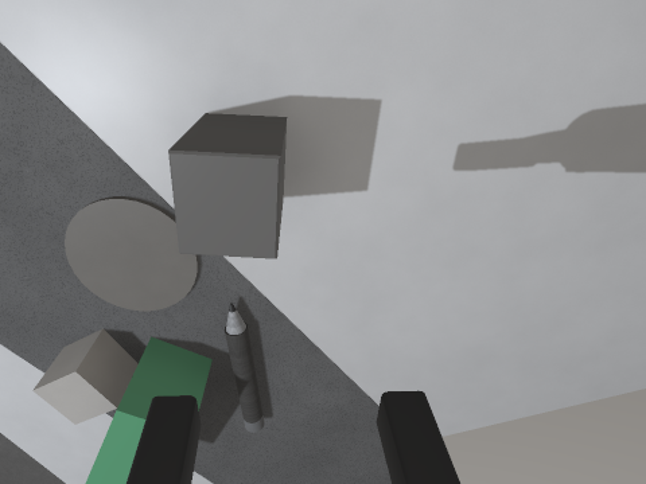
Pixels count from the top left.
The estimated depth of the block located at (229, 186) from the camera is 6.5 in.
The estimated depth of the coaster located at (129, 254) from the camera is 10.3 in.
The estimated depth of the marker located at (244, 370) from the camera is 11.9 in.
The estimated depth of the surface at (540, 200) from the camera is 10.3 in.
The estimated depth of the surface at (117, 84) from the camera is 8.3 in.
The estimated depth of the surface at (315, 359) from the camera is 12.8 in.
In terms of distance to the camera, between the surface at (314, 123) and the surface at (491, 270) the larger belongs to the surface at (491, 270).
